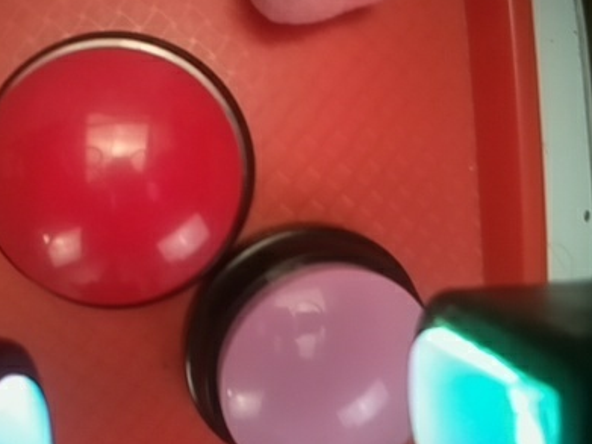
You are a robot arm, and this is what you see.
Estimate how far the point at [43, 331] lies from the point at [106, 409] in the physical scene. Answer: The point at [43, 331] lies at a distance from the point at [106, 409] of about 3.6 centimetres.
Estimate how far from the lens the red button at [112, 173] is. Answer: The red button at [112, 173] lies at roughly 12.9 centimetres from the camera.
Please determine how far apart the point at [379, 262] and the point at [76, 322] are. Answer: The straight-line distance between the point at [379, 262] and the point at [76, 322] is 10.4 centimetres.
